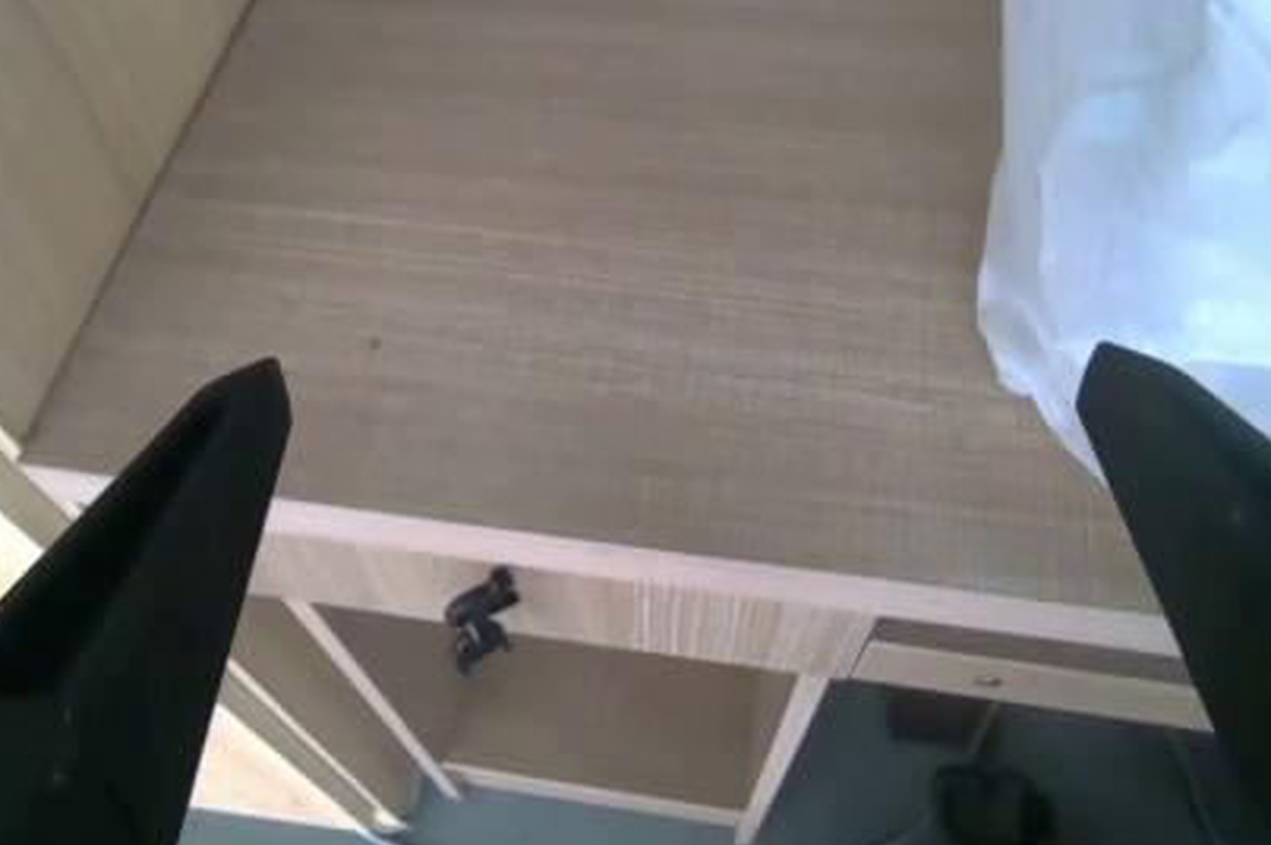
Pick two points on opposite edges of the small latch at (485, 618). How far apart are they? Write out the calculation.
Actual size ≈ 3.3 cm
Endpoints: (451, 640), (518, 598)
Apparent size = √((518 − 451)² + (640 − 598)²) = 79 px
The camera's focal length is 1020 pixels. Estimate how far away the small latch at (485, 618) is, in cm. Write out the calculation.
Depth = focal length × actual size ÷ apparent size = 1020 × 3.3 ÷ 79 = 42.6 cm
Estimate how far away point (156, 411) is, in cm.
38.3
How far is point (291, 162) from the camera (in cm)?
44.5
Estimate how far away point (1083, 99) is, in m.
0.30
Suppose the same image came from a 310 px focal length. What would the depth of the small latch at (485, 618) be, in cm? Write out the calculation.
Depth = focal length × actual size ÷ apparent size = 310 × 3.3 ÷ 79 = 12.9 cm
